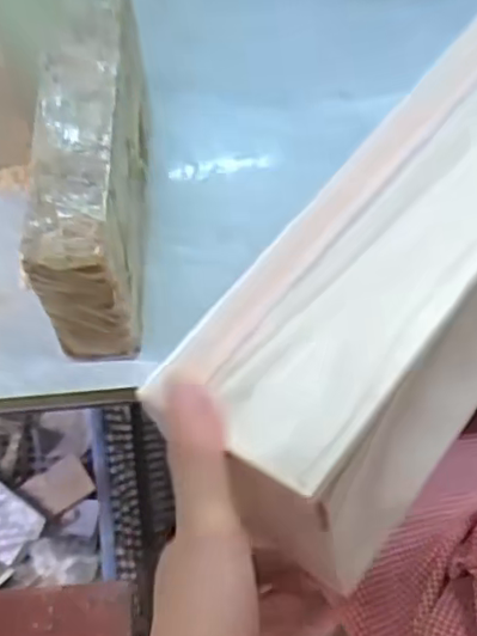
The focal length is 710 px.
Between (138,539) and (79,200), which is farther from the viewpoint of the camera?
(138,539)

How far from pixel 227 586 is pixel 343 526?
4.94 inches

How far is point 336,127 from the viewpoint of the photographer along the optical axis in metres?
0.542

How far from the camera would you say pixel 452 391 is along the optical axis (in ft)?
1.293

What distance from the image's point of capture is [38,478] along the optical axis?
3.676 feet

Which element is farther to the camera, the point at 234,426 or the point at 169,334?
the point at 169,334

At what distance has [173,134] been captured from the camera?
0.521 m

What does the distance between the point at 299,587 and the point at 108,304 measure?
0.593ft

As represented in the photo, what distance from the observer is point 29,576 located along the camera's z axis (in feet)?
3.318

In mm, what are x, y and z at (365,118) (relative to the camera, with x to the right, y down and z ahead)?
(95, -144, 546)

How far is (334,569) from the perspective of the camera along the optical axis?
34.6 cm

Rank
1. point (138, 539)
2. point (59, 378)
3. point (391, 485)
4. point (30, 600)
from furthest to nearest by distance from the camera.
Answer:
1. point (138, 539)
2. point (30, 600)
3. point (59, 378)
4. point (391, 485)

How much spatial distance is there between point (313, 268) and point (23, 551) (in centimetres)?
85.6

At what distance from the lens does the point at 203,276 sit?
48.1 centimetres

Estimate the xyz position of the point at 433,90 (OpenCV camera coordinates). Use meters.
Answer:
(0.100, -0.114, 0.376)

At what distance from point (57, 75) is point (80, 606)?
16.39 inches

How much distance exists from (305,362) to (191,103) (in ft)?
0.982

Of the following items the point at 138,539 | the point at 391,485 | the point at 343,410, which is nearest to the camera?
the point at 343,410

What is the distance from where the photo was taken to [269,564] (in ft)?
1.175

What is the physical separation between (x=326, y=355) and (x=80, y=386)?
20.1 centimetres

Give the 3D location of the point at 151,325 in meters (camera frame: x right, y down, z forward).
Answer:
(-0.057, 0.007, 0.483)

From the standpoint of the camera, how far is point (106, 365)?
446 mm

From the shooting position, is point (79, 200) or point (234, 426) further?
point (79, 200)
